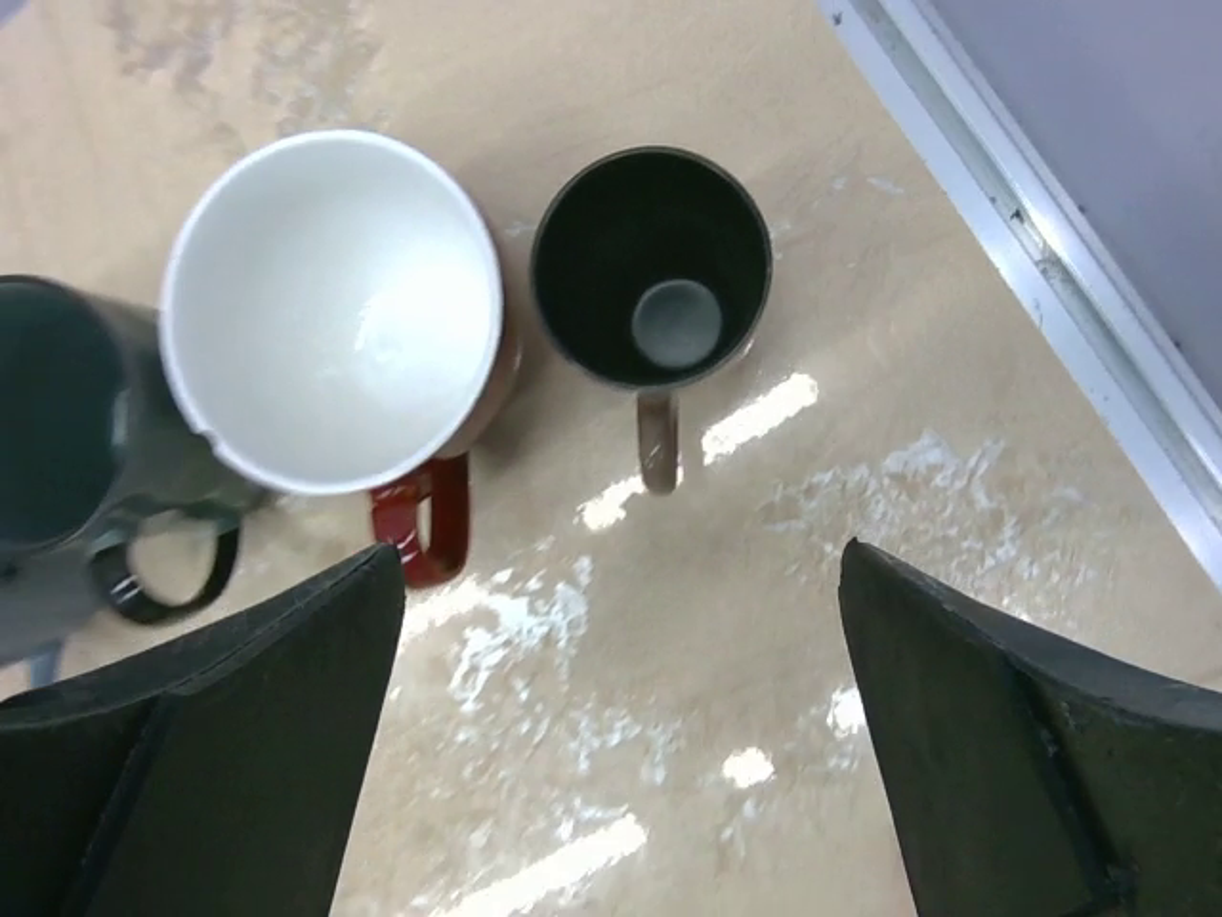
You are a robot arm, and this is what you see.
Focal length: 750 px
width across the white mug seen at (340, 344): 11 cm
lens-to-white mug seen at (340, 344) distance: 28 cm
